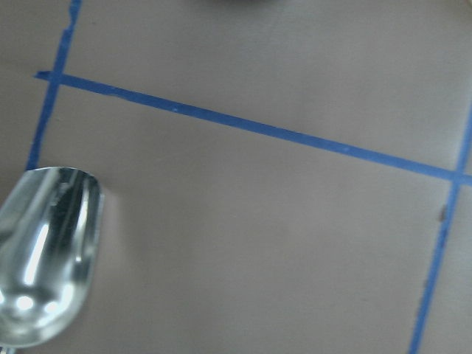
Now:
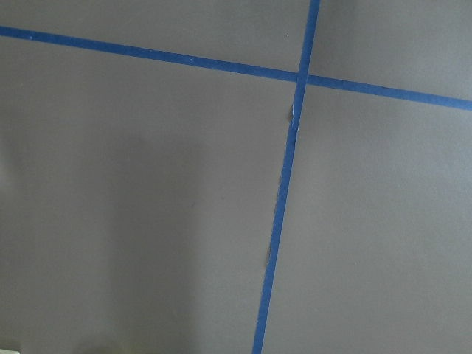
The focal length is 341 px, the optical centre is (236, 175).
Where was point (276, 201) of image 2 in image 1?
[420, 305]
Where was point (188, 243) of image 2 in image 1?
[325, 344]
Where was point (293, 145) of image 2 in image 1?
[443, 247]
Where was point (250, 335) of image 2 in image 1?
out of view
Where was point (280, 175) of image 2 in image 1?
[427, 277]
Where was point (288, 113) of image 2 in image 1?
[441, 212]
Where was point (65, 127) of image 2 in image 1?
[204, 209]
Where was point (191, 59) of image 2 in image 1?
[346, 148]
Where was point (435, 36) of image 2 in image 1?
out of view
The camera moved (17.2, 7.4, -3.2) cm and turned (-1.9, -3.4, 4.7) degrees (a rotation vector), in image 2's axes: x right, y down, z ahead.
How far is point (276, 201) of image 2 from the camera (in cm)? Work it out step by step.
Same point in image 1: (420, 305)
Lens distortion: small
Without the rotation = (420, 305) rotated by (1.9, 3.4, -4.7) degrees = (455, 280)
Shift in x = 455 - 276 = 179 px
Pixels from centre = 455 - 236 = 219 px
Depth = (focal length · move right - pixels from centre · move ahead) / shift = (341 · 17.2 - 219 · (-3.2)) / 179 = (5865.2 - (-700.8)) / 179 = 6566 / 179 = 36.7 cm
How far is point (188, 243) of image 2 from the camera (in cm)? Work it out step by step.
Same point in image 1: (325, 344)
Lens distortion: small
Without the rotation = (325, 344) rotated by (1.9, 3.4, -4.7) degrees = (359, 324)
Shift in x = 359 - 188 = 171 px
Pixels from centre = 359 - 236 = 123 px
Depth = (focal length · move right - pixels from centre · move ahead) / shift = (341 · 17.2 - 123 · (-3.2)) / 171 = (5865.2 - (-393.6)) / 171 = 6258.8 / 171 = 36.6 cm
